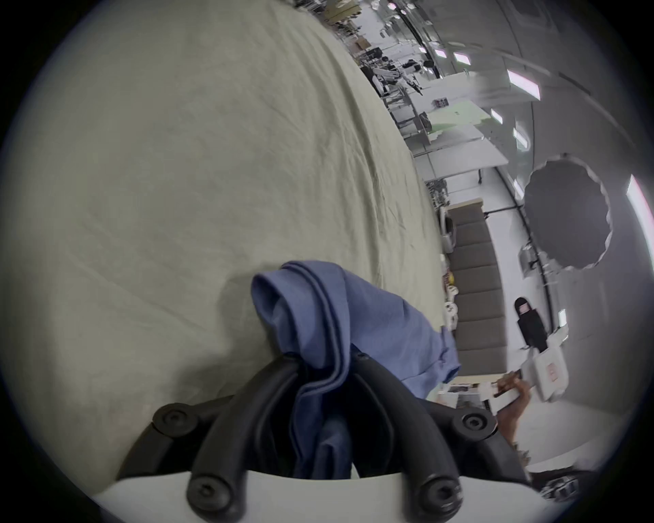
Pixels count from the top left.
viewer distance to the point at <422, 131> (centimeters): 294.8
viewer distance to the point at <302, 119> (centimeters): 14.4
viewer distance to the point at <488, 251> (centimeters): 91.5
